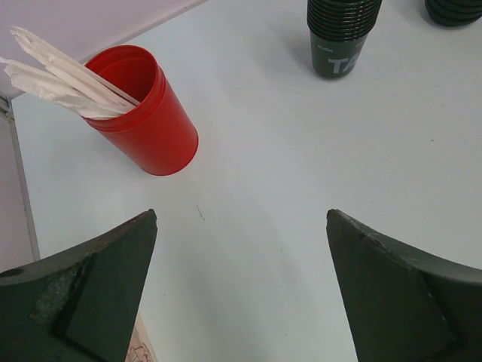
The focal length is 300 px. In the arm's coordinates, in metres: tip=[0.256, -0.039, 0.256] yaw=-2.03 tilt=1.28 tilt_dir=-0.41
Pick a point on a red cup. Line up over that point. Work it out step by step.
Red cup: at (156, 135)
Spot straight below the gripper: (275, 270)
Error right in the image ≈ -0.130 m
Error up in the image ≈ 0.151 m
Image right, in the arm's axes = (cos(yaw), sin(yaw)) = (cos(-2.03), sin(-2.03)) = (-0.443, -0.896)
Image up, in the arm's axes = (-sin(yaw), cos(yaw)) = (0.896, -0.443)
Move = error right * image right + error up * image up = -0.130 * (-0.443, -0.896) + 0.151 * (0.896, -0.443) = (0.193, 0.050) m
Goal = tip + move = (0.256, -0.039) + (0.193, 0.050) = (0.449, 0.011) m
Distance to move = sqrt(0.193^2 + 0.050^2) = 0.199 m
Already lined up (within 0.02 m)? 0.199 >= 0.02, so no
